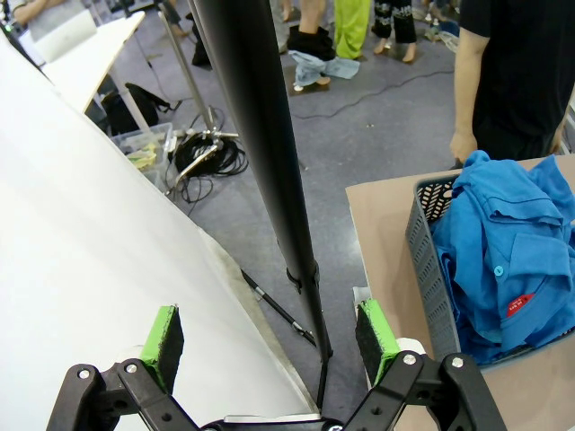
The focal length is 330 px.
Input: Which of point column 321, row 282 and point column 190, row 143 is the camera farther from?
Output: Point column 190, row 143.
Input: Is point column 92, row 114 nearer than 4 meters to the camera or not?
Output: Yes.
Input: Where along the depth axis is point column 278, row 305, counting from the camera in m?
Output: ~1.41 meters.
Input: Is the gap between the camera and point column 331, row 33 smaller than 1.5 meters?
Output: No.
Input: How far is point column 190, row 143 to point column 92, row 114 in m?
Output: ~0.78 meters.
